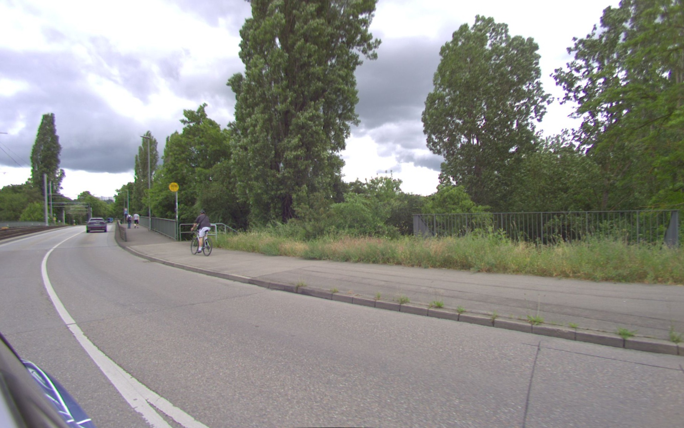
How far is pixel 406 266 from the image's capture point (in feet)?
31.3

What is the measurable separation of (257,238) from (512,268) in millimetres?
9938

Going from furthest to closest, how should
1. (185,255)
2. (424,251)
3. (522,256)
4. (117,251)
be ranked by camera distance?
1. (117,251)
2. (185,255)
3. (424,251)
4. (522,256)

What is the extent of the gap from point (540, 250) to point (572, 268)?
1858 millimetres

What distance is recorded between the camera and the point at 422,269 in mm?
9138

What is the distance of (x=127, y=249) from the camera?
1799cm

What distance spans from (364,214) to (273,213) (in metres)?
5.89

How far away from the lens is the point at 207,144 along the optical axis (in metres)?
29.6

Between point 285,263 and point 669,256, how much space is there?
922 cm

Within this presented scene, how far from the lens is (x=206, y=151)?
31.6 meters

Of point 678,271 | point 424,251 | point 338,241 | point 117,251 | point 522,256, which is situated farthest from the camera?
point 117,251

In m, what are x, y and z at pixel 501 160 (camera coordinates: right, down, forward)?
(13.84, -4.24, 29.89)

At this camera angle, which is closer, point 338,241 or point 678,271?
point 678,271

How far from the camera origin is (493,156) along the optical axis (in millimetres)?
29813

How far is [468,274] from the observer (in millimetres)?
8323

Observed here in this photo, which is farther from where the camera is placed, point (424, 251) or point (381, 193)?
point (381, 193)

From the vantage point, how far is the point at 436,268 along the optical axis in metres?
9.15

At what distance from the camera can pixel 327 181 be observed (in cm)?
1816

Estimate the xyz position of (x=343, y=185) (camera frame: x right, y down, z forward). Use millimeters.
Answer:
(478, -1852, 24859)

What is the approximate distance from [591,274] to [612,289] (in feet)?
3.77

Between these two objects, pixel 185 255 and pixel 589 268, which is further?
pixel 185 255

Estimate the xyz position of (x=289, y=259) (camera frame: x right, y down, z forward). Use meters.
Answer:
(-1.60, 1.52, 12.04)

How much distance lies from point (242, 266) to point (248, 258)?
5.84 ft
